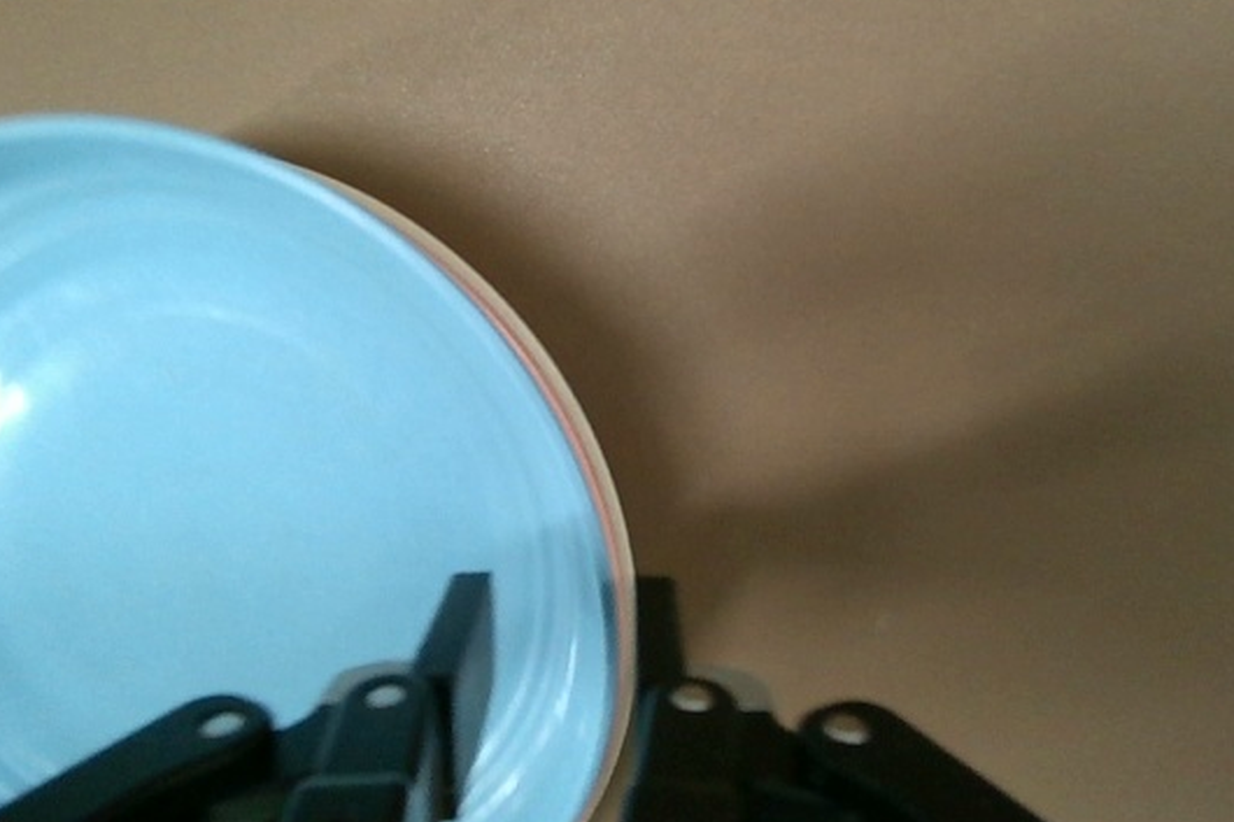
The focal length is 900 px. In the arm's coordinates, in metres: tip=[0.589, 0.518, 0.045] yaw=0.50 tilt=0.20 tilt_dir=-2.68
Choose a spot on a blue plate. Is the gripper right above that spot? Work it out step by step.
Blue plate: at (208, 417)
Spot straight below the gripper: (591, 584)
Offset right in the picture ≈ -0.090 m
Offset up in the picture ≈ 0.030 m
Picture right, in the arm's axes = (cos(yaw), sin(yaw)) = (cos(0.50), sin(0.50)) = (0.878, 0.479)
Picture up, in the arm's axes = (-sin(yaw), cos(yaw)) = (-0.479, 0.878)
Move = offset right · picture right + offset up · picture up = -0.090 · (0.878, 0.479) + 0.030 · (-0.479, 0.878) = (-0.093, -0.017) m
New position = tip + move = (0.589, 0.518) + (-0.093, -0.017) = (0.496, 0.501) m
Distance to move = √((-0.093)² + (-0.017)²) = 0.095 m
Lined up (within 0.02 m)? 0.095 ≥ 0.02, so no
